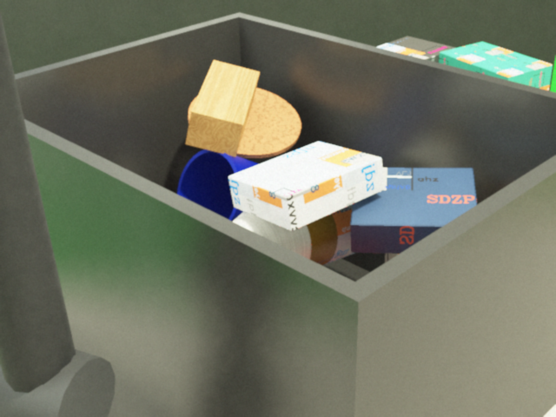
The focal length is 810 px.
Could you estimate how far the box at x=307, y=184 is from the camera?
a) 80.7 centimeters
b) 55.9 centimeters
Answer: b
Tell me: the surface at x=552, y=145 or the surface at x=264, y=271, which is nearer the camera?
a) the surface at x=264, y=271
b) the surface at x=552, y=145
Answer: a
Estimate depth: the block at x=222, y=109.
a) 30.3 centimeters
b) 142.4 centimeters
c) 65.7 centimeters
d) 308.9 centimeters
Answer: c
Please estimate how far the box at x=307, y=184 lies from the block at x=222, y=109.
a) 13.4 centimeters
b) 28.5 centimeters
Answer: a
